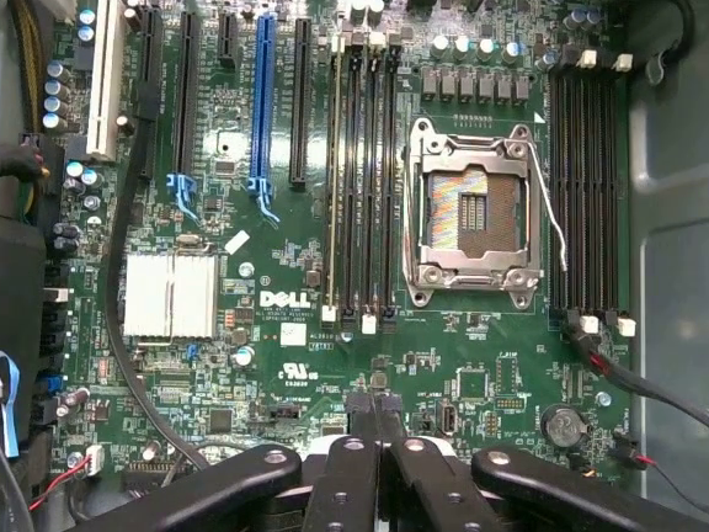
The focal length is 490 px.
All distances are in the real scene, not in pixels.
[INFO] the spot at (536, 402) to the spot at (52, 272) straight line: 0.263 meters.
[INFO] point-to-point distance the spot at (268, 123)–the spot at (152, 325): 0.121 meters.
[INFO] depth of the spot at (52, 272): 0.241 meters.
